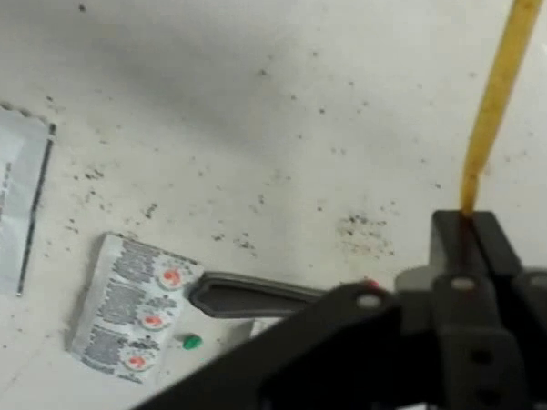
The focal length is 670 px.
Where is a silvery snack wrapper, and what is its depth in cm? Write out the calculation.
Location: (142, 275)
Endpoints: (84, 294), (174, 324)
Span in pixels = sqrt((174 - 84)**2 + (324 - 294)**2) = 95 px
True span ~ 3.6 cm
Depth = focal length * true span / span in pixels = 670 * 3.6 / 95 = 25.4 cm
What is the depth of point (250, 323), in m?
0.268
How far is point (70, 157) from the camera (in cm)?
22.8
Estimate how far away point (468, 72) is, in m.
0.203
